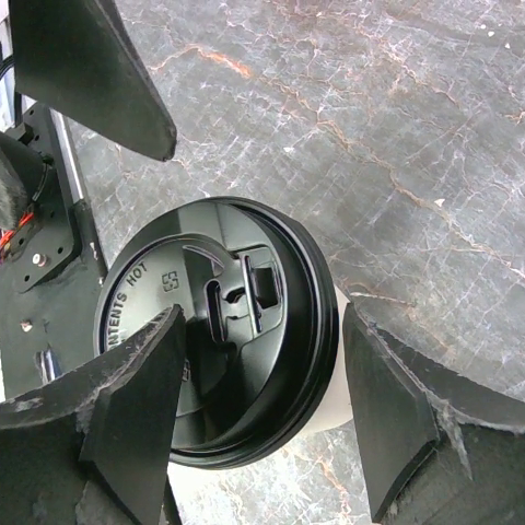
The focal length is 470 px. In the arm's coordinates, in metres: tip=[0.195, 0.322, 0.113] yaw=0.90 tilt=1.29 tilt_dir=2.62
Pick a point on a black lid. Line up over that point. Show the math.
Black lid: pixel (222, 259)
Going straight down, the gripper lands at: (265, 317)
Offset right in the image ≈ -0.009 m
Offset up in the image ≈ 0.018 m
Image right, in the arm's axes = (cos(yaw), sin(yaw)) = (cos(0.90), sin(0.90)) = (0.622, 0.783)
Image up, in the arm's axes = (-sin(yaw), cos(yaw)) = (-0.783, 0.622)
Move = offset right × image right + offset up × image up = -0.009 × (0.622, 0.783) + 0.018 × (-0.783, 0.622) = (-0.020, 0.004) m
Target = tip + move = (0.195, 0.322) + (-0.020, 0.004) = (0.175, 0.326) m
Length of the move = √((-0.020)² + 0.004²) = 0.02040 m
Lined up before moving (within 0.02 m)? 0.02040 ≥ 0.02, so no
